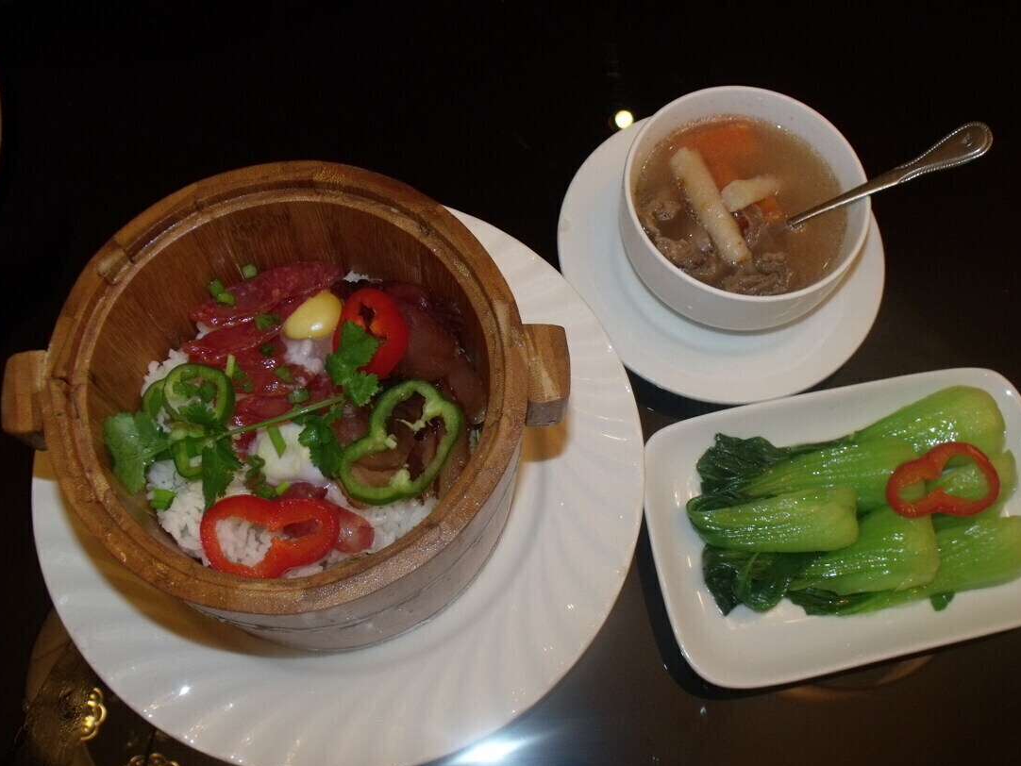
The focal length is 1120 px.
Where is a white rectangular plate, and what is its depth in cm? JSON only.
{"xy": [855, 634], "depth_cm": 49.0}
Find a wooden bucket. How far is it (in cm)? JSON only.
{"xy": [156, 321], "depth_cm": 41.3}
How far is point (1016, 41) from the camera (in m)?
0.628
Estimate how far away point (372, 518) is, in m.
0.414
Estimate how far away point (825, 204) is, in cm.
49.8
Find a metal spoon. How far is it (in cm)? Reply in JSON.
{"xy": [913, 169], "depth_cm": 51.0}
